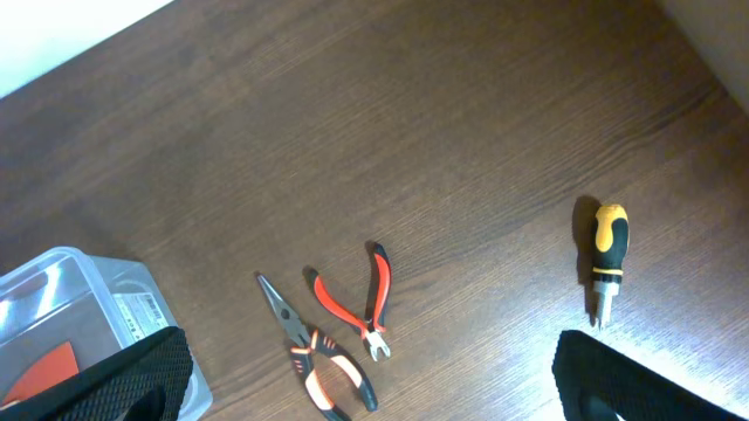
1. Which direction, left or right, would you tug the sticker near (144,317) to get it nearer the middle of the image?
Right
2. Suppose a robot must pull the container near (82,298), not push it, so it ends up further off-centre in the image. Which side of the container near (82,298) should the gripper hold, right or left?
Left
